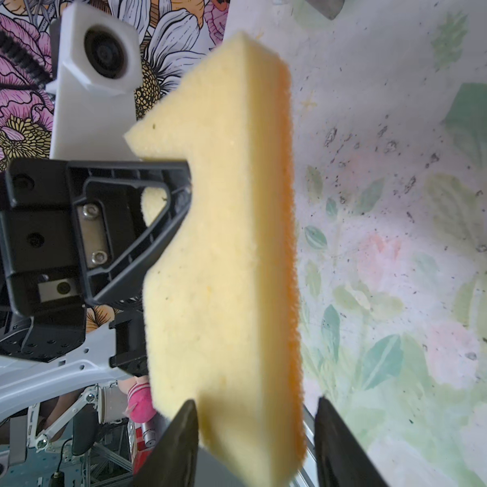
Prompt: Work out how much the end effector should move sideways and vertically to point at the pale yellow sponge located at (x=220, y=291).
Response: The alignment correction needed for the pale yellow sponge located at (x=220, y=291) in the gripper frame is 0.010m to the left and 0.040m up.

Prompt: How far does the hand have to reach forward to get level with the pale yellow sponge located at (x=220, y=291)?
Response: Only counting the approach direction, the pale yellow sponge located at (x=220, y=291) is forward of the fingertip plane by 0.010m.

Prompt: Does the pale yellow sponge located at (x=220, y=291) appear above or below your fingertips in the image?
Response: In the image, the pale yellow sponge located at (x=220, y=291) is above the fingertips.

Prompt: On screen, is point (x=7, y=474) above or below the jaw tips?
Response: In the picture, point (x=7, y=474) is below the jaw tips.

